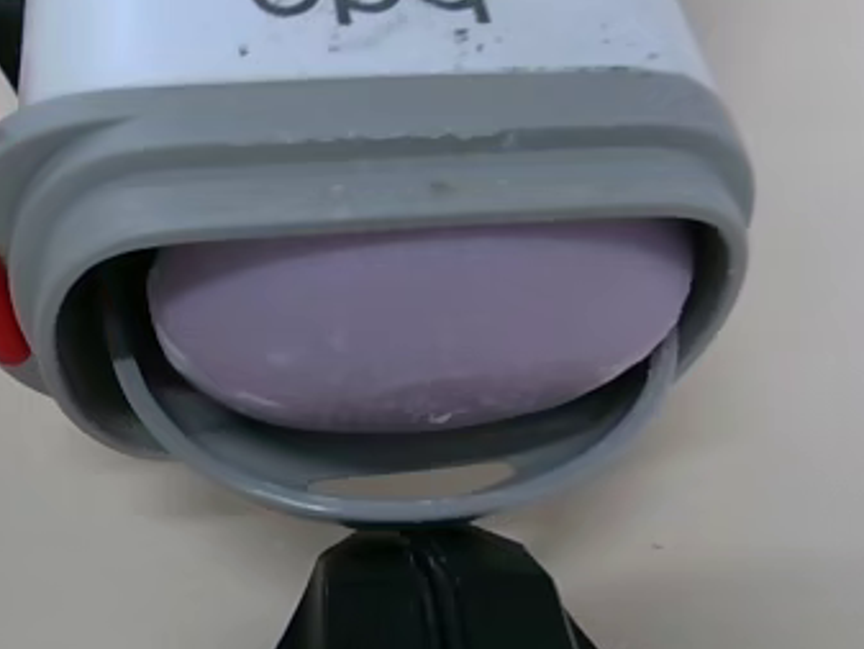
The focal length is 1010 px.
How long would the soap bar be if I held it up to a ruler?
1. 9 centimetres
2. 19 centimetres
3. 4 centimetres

3. 4 centimetres

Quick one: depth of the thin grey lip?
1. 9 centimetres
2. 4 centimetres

1. 9 centimetres

